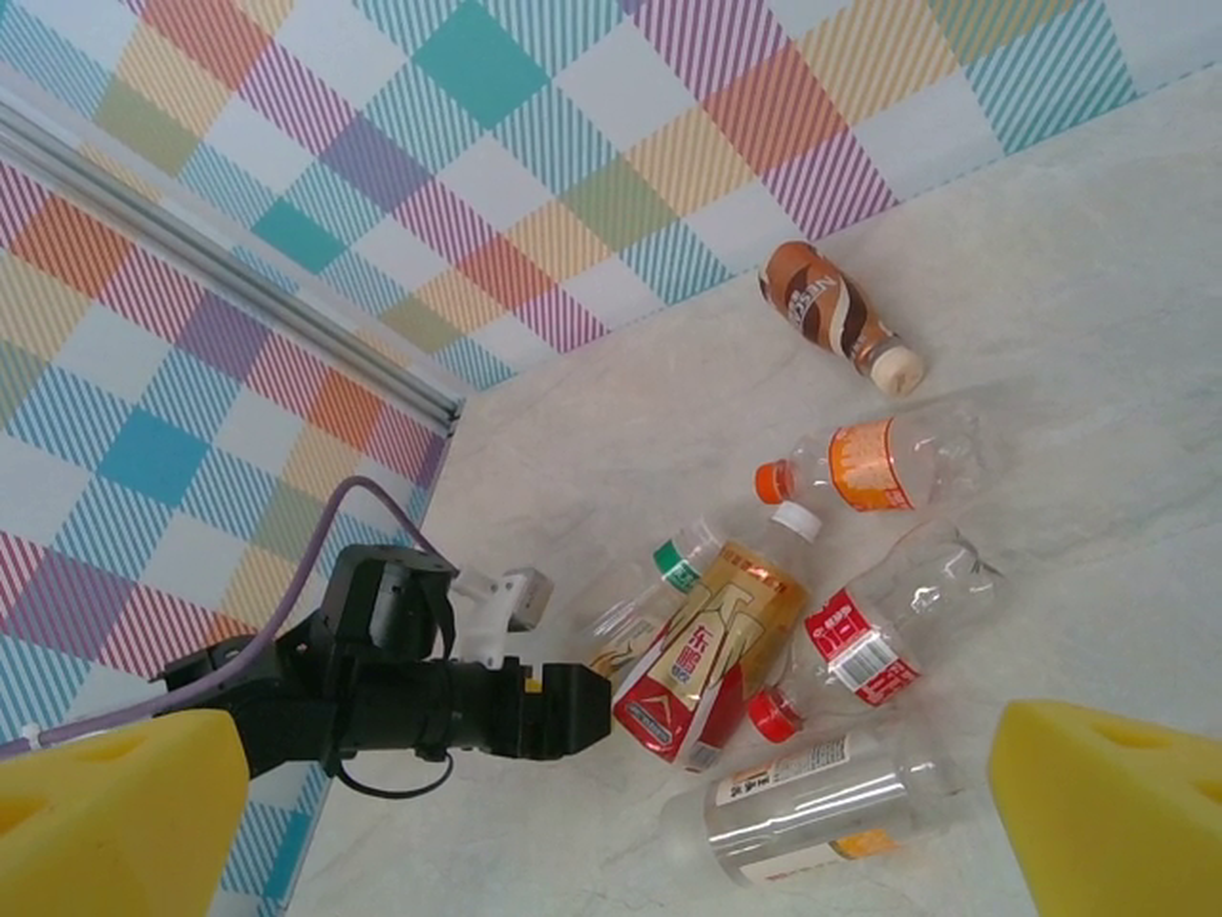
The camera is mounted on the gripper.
In the image, to move the brown bottle at (831, 316) to the orange-labelled bottle at (879, 459), is the direction down or up?
Down
Does the brown bottle at (831, 316) stay within the width that fits between gripper fingers opened to 10 cm?
Yes
Which way, left or right, should the red-labelled bottle at (860, 640) be dragged across the image to reach the green-capped bottle at (669, 570)?
Left
